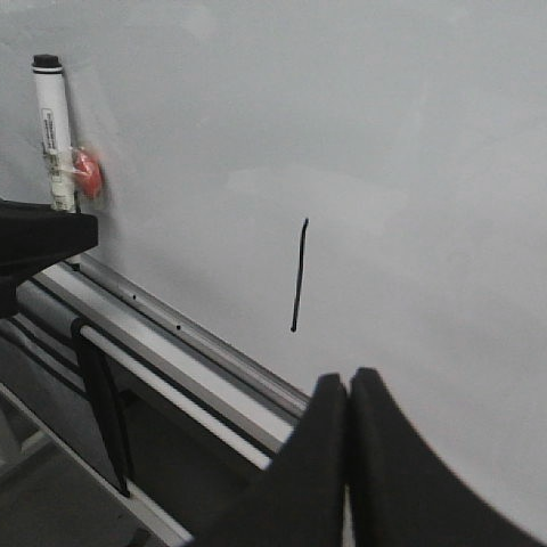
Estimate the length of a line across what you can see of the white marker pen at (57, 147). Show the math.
Physical size ≈ 9.3 cm
Opposite edges: (45, 55), (66, 209)
Size in pixels = √((66 - 45)² + (209 - 55)²) = 155 px
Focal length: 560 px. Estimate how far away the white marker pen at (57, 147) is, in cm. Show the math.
Depth = focal length · physical size / size in pixels = 560 · 9.3 / 155 = 33.6 cm
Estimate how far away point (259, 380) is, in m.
0.353
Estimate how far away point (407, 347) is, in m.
0.267
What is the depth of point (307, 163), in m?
0.250
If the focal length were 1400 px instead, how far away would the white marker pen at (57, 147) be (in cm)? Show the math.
Depth = focal length · physical size / size in pixels = 1400 · 9.3 / 155 = 84.0 cm
